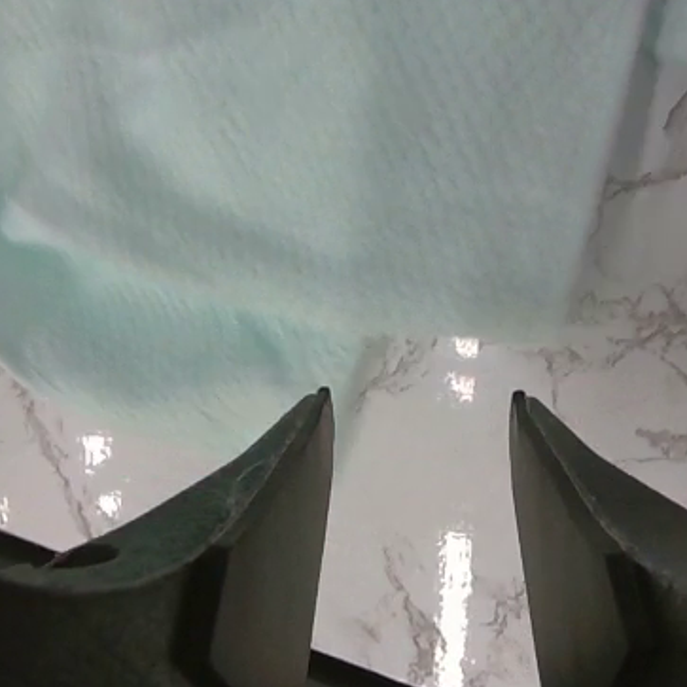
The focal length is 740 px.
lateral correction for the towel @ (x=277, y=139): left
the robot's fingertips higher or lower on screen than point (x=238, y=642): higher
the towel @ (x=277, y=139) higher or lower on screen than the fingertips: higher
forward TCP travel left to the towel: 8 centimetres
